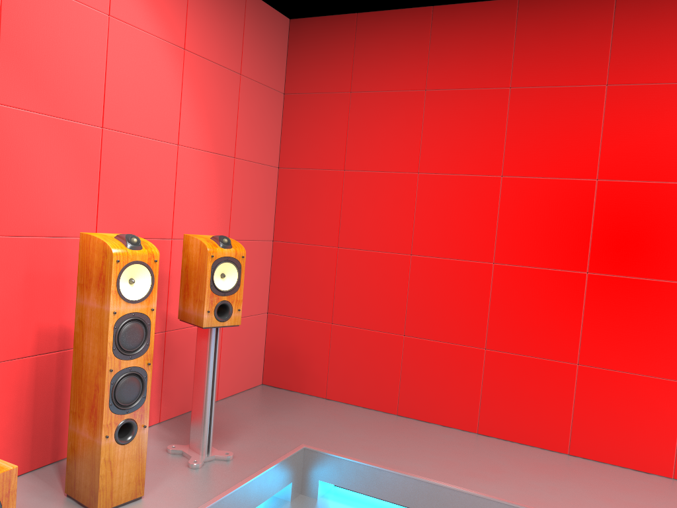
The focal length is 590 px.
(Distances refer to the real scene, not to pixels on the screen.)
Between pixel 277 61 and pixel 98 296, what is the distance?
7.41 ft

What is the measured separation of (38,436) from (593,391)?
8.95 feet

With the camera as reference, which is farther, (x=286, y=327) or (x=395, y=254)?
(x=286, y=327)

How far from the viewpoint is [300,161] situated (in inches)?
154

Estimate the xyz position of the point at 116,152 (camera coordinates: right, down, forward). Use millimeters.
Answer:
(-1036, -474, 2739)

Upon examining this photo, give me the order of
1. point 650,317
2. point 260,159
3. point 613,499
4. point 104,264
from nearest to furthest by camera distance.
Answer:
point 104,264, point 613,499, point 650,317, point 260,159

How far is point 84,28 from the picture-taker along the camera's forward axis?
99.2 inches

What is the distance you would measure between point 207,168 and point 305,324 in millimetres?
1237

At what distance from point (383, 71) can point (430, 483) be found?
2392mm

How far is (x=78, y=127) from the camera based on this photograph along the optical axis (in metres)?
2.54

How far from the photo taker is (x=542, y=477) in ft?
9.43

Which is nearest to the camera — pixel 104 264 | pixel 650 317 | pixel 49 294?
pixel 104 264

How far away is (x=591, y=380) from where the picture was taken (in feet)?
10.3

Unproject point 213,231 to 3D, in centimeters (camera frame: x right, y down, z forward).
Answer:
(-73, -13, 344)

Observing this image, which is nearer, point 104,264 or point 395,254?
point 104,264

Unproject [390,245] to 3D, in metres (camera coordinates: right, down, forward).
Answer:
(0.32, -0.06, 3.65)

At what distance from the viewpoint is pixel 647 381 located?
3.03 metres

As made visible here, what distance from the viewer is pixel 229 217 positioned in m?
3.56

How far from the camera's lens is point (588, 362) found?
3.15 m

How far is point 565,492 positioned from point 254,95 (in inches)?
110

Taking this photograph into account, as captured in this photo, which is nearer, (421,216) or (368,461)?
(368,461)

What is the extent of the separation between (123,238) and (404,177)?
6.20 ft

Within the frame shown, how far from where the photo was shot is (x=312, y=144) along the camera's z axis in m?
3.88
